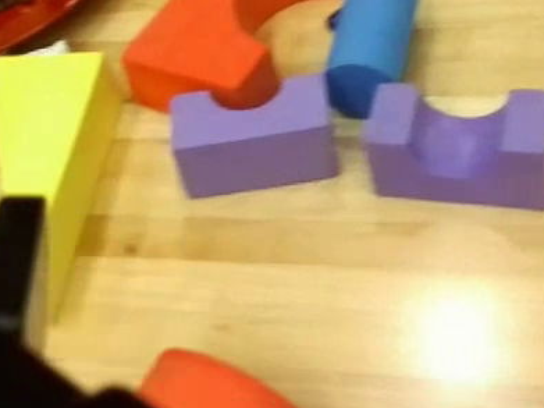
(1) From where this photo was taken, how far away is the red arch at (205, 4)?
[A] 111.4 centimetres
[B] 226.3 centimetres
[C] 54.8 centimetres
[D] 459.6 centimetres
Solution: C
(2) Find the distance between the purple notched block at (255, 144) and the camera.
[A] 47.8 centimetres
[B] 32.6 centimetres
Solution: A
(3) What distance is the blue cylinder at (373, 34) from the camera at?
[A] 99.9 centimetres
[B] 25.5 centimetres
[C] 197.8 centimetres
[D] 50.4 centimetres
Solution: D
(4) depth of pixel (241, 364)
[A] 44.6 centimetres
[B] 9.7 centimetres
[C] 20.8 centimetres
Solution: A
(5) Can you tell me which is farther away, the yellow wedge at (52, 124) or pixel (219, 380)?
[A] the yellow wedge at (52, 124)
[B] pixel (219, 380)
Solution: A
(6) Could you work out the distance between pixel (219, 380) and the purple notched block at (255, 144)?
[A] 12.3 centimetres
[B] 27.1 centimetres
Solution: A
